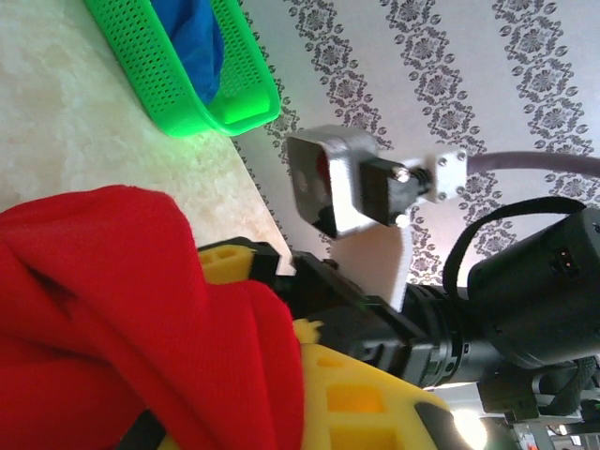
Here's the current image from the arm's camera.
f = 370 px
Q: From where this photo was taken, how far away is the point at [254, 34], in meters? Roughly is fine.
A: It's about 0.63 m away.
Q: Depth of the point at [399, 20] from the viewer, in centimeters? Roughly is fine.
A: It's roughly 56 cm from the lens.
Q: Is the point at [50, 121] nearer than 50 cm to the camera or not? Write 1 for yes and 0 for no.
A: 1
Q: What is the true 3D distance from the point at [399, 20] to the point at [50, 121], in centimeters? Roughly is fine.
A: About 50 cm, straight-line.
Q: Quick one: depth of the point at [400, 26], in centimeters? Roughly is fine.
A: 56 cm.
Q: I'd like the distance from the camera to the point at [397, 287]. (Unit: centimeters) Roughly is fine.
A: 15 cm from the camera.
